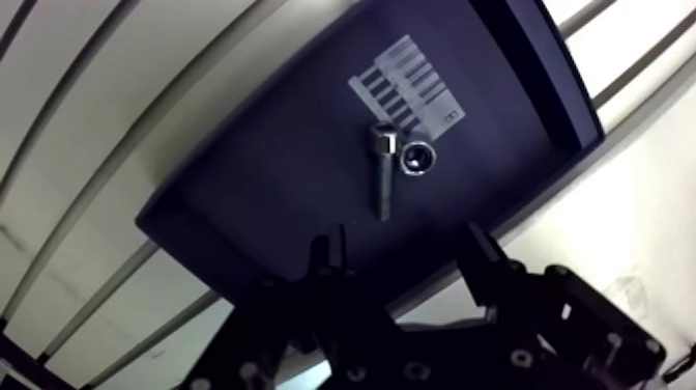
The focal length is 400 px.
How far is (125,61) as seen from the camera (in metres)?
0.17

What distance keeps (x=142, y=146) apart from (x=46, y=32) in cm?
8.6

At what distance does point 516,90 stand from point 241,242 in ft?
0.54

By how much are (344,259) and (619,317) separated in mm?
101

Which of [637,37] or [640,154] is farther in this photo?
[640,154]

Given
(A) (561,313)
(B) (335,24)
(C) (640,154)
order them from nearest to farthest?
(A) (561,313)
(B) (335,24)
(C) (640,154)

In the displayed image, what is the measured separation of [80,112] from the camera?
177 millimetres

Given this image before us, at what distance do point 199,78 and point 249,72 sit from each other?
26 millimetres

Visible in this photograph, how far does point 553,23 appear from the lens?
0.14m

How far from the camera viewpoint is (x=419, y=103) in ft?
0.60

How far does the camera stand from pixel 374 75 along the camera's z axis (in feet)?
0.58

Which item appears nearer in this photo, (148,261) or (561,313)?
(561,313)

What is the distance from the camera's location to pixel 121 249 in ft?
0.71

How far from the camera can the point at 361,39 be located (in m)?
0.17

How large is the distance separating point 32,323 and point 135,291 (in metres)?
0.12

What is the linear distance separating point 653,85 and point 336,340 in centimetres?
25.0

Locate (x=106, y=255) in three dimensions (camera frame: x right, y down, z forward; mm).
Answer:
(-143, 36, 219)

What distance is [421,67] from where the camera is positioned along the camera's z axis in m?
0.17

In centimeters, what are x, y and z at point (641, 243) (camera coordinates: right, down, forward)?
(23.0, 3.3, 22.9)

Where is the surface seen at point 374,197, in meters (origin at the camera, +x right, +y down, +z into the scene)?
(0.021, -0.001, 0.200)

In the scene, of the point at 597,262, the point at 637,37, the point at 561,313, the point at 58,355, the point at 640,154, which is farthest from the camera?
the point at 58,355

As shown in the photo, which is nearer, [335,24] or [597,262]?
[335,24]

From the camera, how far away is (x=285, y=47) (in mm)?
173
